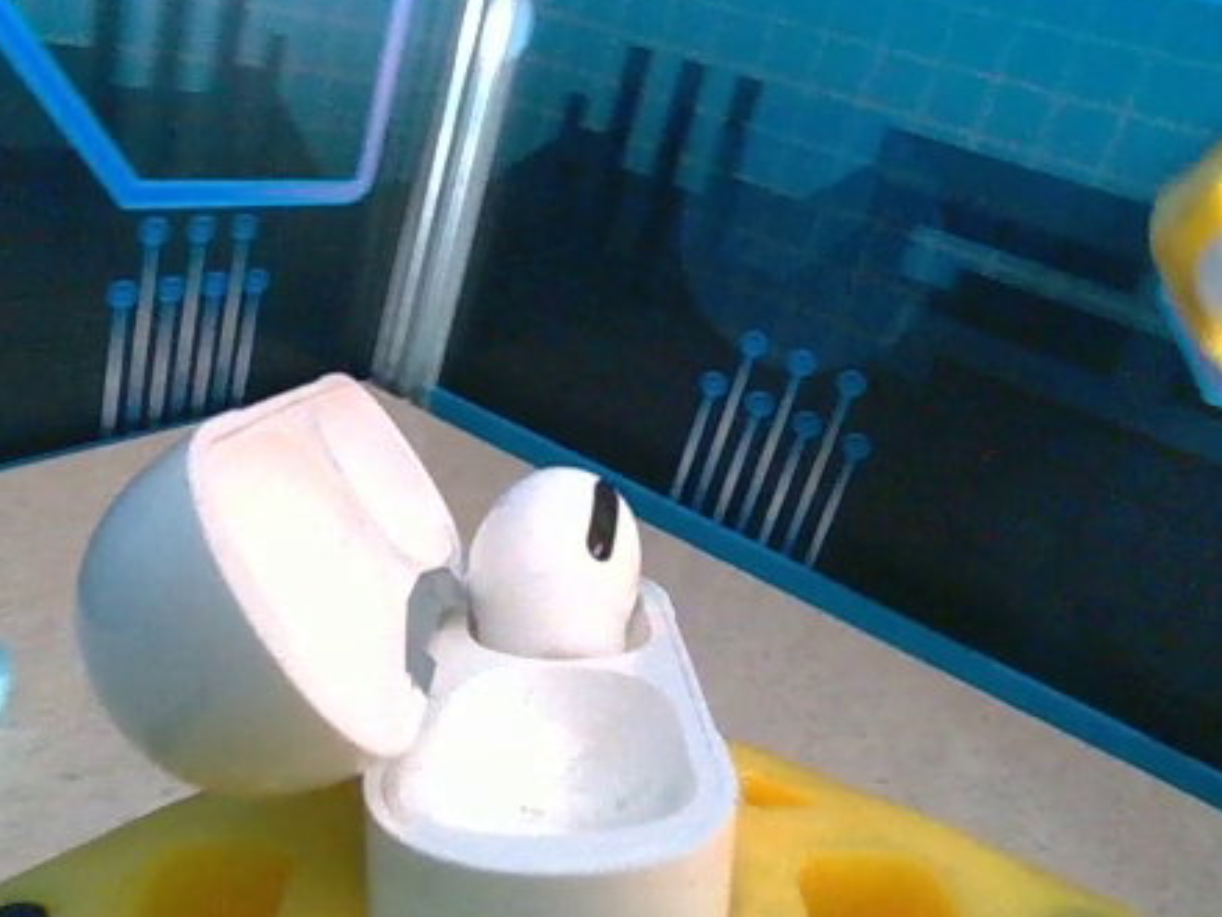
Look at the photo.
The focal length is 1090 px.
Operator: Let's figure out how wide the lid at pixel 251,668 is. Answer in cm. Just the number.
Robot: 2.2
